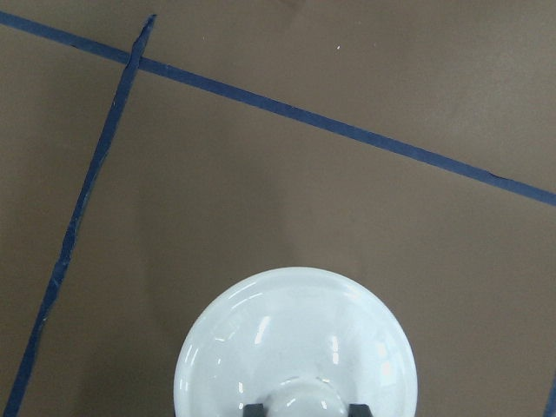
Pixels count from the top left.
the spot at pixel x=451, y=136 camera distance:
31.9 cm.
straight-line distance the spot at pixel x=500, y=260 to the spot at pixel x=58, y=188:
34.5 cm.
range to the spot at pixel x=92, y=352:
30.0 cm.
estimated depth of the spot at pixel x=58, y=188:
30.2 cm.
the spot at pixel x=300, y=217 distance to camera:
31.1 cm.
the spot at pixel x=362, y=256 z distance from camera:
31.2 cm.
